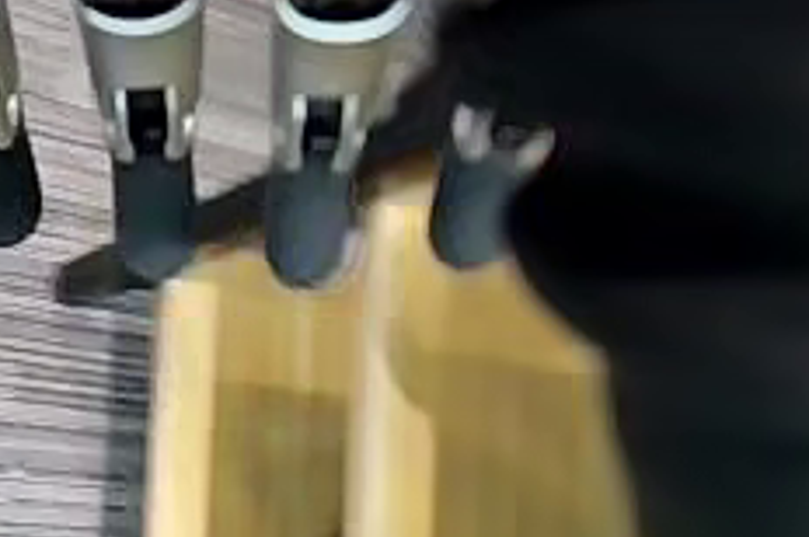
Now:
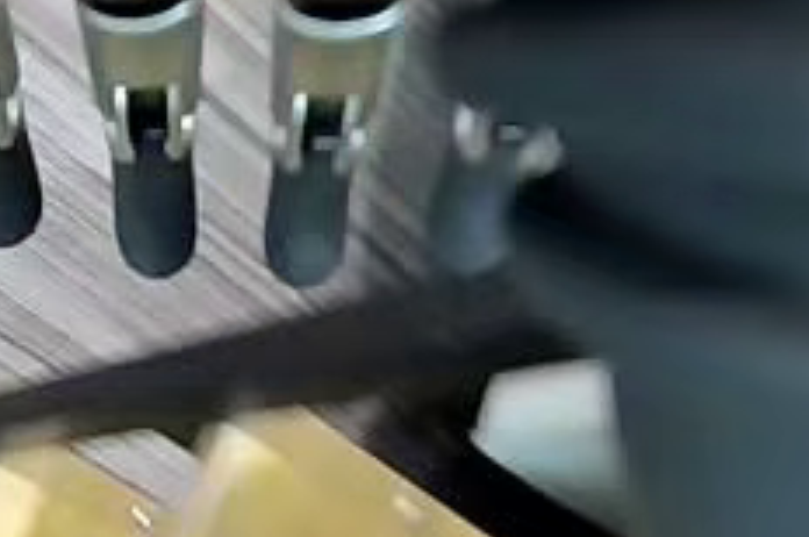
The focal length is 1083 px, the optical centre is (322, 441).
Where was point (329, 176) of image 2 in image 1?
on the gripper
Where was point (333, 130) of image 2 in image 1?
on the gripper
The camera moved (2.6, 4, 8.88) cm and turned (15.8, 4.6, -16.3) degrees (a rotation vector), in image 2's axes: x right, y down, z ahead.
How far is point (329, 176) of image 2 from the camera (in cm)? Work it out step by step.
Same point in image 1: it moves with the camera, so can't triangulate
Depth ≈ 15.3 cm
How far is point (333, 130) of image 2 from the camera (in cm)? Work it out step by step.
Same point in image 1: it moves with the camera, so can't triangulate
Depth ≈ 14.5 cm
